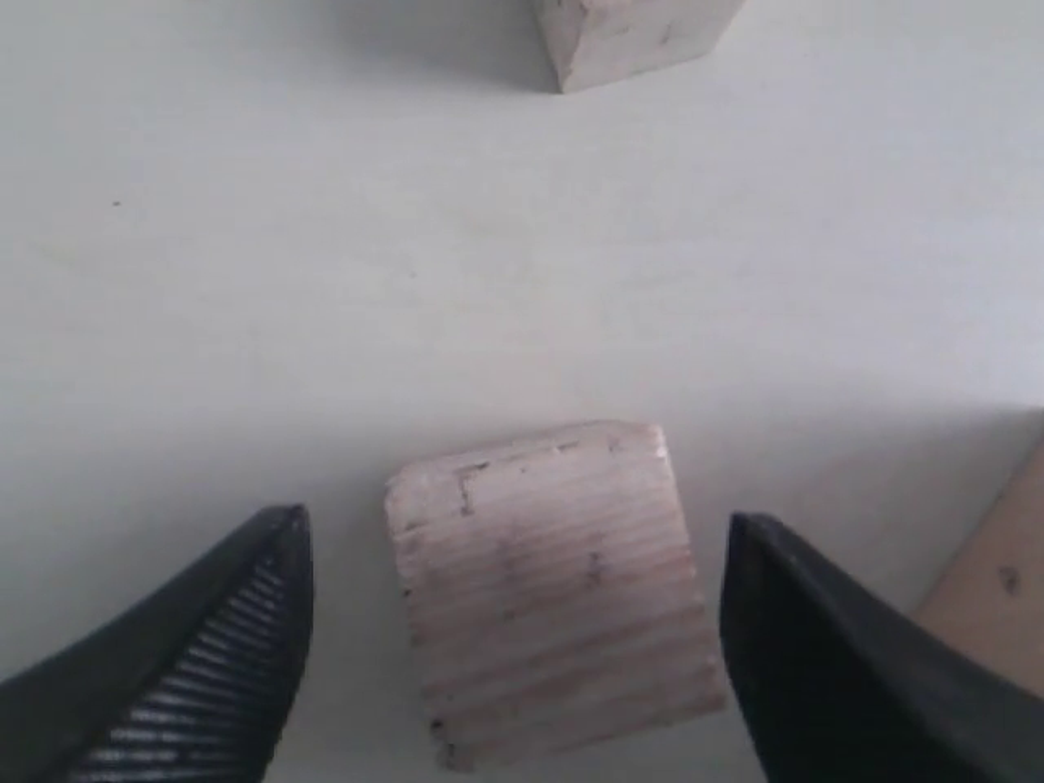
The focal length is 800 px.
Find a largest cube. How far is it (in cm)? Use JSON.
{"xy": [635, 33], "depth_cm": 17.1}
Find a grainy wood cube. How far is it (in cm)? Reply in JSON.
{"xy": [557, 588], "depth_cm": 13.7}
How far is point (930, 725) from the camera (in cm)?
6.8
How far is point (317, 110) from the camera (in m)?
0.189
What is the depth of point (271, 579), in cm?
10.1
